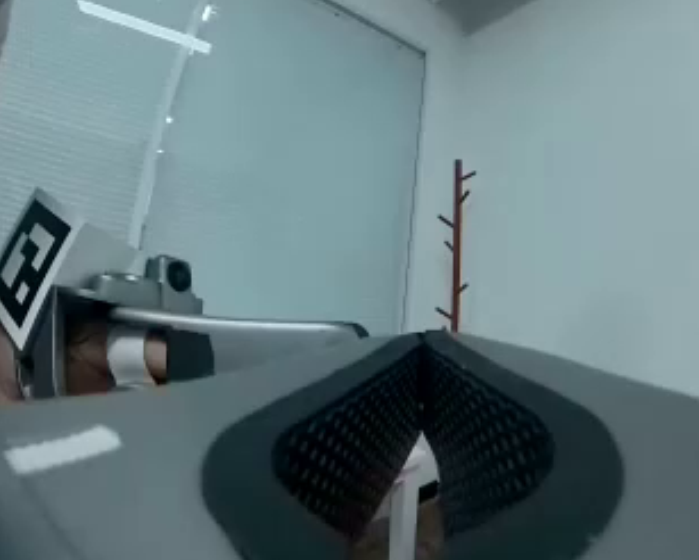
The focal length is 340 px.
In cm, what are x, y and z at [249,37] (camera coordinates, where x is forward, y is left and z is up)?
(122.9, 47.9, 97.9)

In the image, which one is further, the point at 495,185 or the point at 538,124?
the point at 495,185

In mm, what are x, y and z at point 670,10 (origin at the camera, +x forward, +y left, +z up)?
(721, -1317, 1041)

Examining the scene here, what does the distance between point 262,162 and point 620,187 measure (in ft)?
4.918

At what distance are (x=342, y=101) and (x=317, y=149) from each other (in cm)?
27.4

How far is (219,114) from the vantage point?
1.260 metres

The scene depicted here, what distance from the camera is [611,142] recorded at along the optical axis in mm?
1095

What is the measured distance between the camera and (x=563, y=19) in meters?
1.178

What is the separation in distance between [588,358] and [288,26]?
198.5 cm

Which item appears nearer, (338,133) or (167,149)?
(167,149)

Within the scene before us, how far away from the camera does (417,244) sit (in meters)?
1.834

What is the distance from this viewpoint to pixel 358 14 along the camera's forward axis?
1.392 m

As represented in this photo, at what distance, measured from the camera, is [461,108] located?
1.838m

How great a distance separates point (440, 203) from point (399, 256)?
403 millimetres

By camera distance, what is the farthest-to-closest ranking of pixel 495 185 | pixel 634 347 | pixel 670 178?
1. pixel 495 185
2. pixel 634 347
3. pixel 670 178

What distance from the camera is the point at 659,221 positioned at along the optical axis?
38.17 inches

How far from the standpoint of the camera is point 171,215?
1259 mm

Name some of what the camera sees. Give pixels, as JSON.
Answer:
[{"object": "bare coat stand", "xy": [454, 244]}]
